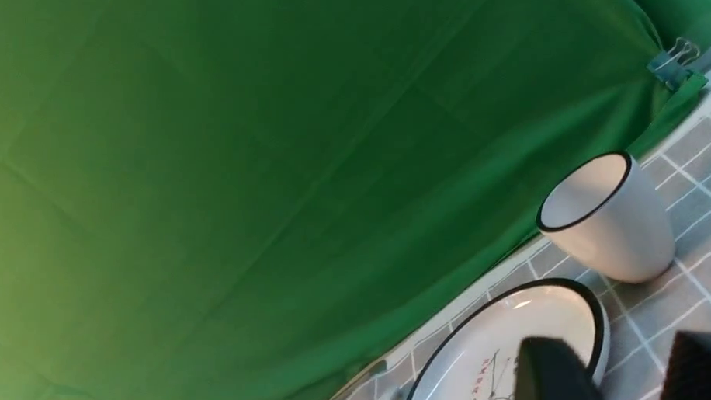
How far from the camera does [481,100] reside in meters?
0.641

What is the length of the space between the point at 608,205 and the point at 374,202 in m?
0.270

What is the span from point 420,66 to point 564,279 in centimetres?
23.2

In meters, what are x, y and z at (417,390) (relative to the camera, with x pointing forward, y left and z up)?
(0.576, -0.051, -0.156)

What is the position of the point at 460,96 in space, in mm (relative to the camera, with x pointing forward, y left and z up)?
(642, -96, 94)

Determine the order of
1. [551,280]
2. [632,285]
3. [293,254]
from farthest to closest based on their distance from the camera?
[293,254] → [551,280] → [632,285]

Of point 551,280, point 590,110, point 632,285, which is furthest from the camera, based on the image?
point 590,110

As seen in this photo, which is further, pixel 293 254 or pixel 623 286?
pixel 293 254

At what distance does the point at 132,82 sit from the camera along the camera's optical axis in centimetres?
66.0

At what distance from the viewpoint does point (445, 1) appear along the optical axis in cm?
61.6

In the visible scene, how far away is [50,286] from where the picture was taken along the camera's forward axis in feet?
2.435

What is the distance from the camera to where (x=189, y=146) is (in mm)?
678

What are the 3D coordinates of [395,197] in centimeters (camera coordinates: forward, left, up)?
(67.9, -3.9, 0.2)

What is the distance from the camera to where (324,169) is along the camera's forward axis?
0.676 m

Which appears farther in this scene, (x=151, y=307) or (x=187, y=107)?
(x=151, y=307)

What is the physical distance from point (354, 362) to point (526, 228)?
0.225 meters

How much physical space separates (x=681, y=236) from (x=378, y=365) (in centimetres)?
33.1

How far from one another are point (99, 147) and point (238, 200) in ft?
0.468

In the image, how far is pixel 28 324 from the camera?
760 millimetres

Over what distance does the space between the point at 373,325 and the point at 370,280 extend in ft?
0.162

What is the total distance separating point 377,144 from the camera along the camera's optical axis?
0.663 meters

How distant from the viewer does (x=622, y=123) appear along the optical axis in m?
0.629

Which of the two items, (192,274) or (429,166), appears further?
(192,274)
